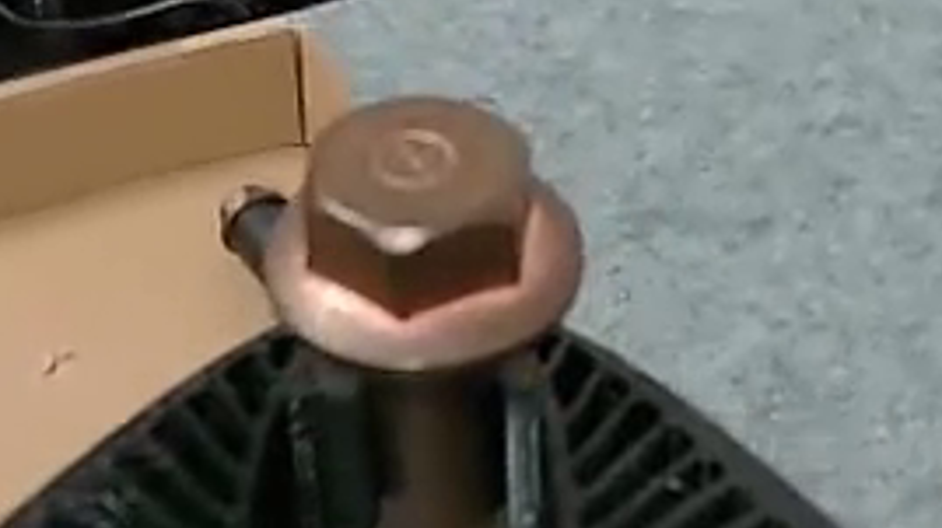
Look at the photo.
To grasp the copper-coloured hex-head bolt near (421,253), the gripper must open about 2.4 centimeters.
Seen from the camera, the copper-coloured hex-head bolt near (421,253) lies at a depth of 11.4 centimeters.
